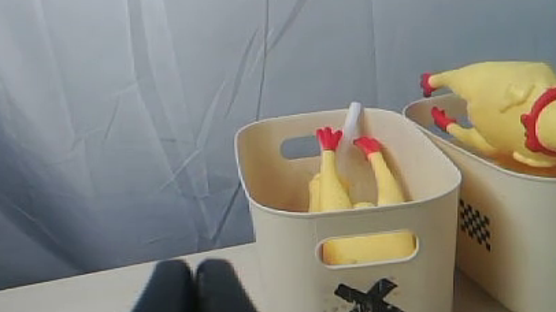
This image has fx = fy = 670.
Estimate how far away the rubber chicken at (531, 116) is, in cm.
55.5
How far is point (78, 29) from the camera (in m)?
0.841
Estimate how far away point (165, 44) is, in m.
0.851
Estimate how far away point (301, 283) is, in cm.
55.0
